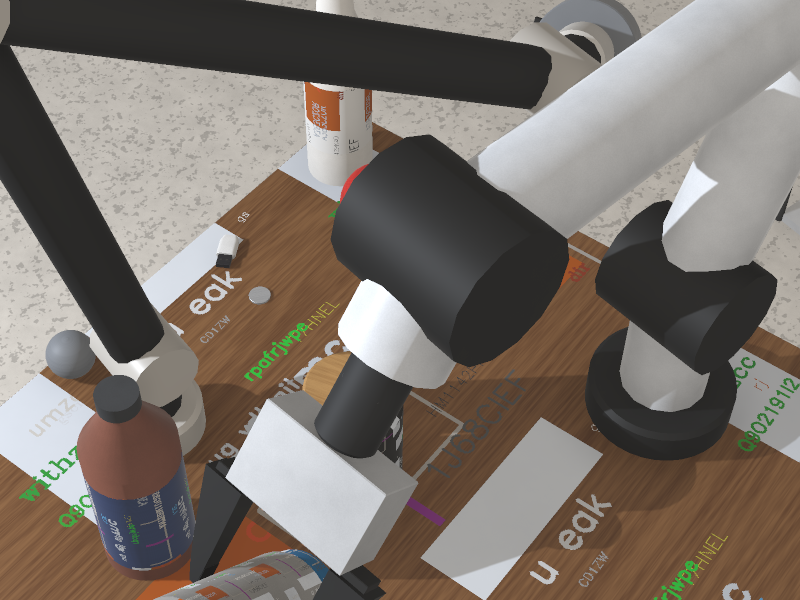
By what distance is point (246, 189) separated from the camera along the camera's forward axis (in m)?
2.27

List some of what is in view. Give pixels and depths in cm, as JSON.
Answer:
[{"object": "ball", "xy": [70, 354], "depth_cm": 114.6}, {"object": "USB stick", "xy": [226, 250], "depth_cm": 125.7}]

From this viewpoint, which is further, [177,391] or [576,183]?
[177,391]

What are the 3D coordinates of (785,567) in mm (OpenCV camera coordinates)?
(286, 198, 1066)

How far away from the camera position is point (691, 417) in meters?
1.11

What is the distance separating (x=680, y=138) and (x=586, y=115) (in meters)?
0.06

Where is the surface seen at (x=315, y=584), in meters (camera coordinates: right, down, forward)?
(-0.053, 0.178, 0.902)

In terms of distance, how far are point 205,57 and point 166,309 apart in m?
0.42

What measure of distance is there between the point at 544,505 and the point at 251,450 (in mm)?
331

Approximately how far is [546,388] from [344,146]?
0.29m

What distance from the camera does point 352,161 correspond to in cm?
130.0

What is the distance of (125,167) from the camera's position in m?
2.30

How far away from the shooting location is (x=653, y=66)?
817mm

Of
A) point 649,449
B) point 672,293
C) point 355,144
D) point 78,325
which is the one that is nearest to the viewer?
point 672,293

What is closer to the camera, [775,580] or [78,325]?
[775,580]

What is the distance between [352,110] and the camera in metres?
1.25

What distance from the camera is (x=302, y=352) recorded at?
1194mm

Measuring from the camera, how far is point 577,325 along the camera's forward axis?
121.5 centimetres
